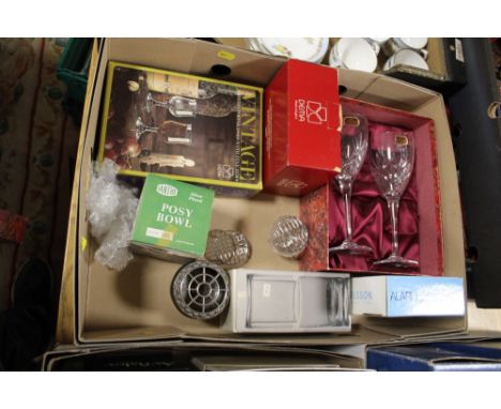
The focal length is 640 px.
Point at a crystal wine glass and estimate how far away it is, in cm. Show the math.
Location: (350, 173)
Opposite edges: (348, 253), (353, 112)
Apparent size = √((353 - 348)² + (253 - 112)²) = 141 px
Actual size ≈ 21.3 cm
Distance = focal length · actual size / apparent size = 640 · 21.3 / 141 = 96.7 cm
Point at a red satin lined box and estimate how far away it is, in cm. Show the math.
Location: (377, 210)
Opposite edges: (343, 270), (430, 120)
Apparent size = √((430 - 343)² + (270 - 120)²) = 173 px
Actual size ≈ 27.2 cm
Distance = focal length · actual size / apparent size = 640 · 27.2 / 173 = 100.6 cm
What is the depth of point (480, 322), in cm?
102.5
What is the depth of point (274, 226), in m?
1.002
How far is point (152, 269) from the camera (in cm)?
94.2
